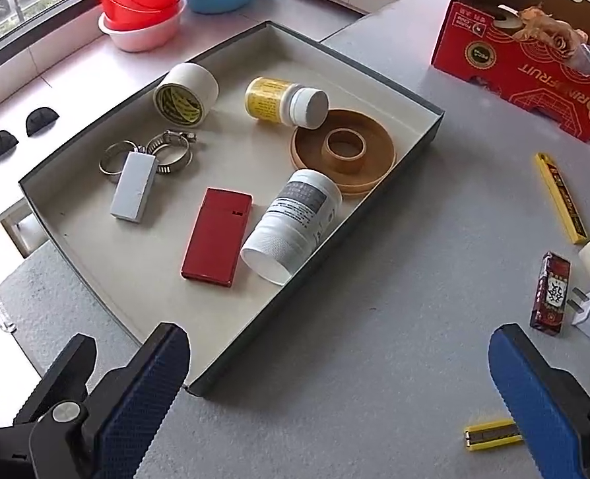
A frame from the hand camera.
camera depth of the dark red packet at <552, 291>:
10.1 inches
range to the yellow bottle at <284, 102>:
11.5 inches
which nearer the yellow cutter at <559, 196> vs the red case at <216, 236>:
the red case
the red carton at <552, 80> z distance from camera:
13.1 inches
pixel <165, 210> depth beyond the white bottle at <291, 222>:
1.7 inches
